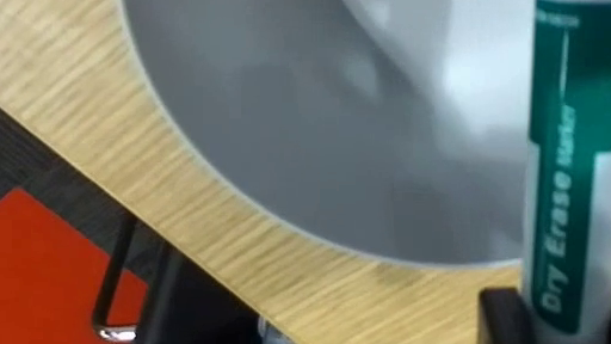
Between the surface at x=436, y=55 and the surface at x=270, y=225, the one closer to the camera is the surface at x=436, y=55.
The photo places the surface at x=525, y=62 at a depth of 28.5cm.
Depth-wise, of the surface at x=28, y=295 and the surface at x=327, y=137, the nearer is the surface at x=327, y=137.
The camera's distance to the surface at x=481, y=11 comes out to 27.9cm.
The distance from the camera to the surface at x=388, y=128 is 28.1cm.
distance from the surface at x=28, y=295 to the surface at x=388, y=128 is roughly 109.1cm
